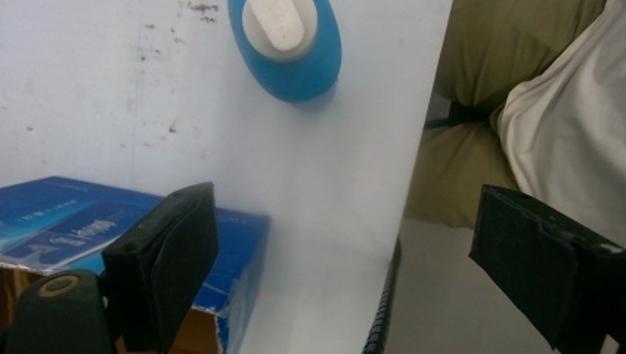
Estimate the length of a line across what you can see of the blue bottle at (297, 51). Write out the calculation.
Physical size ~ 5.0 cm
Endpoints: (241, 51), (340, 51)
Apparent size = 340 - 241 = 99 px
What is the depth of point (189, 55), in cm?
32.1
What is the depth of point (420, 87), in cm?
32.0
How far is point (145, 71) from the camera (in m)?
0.325
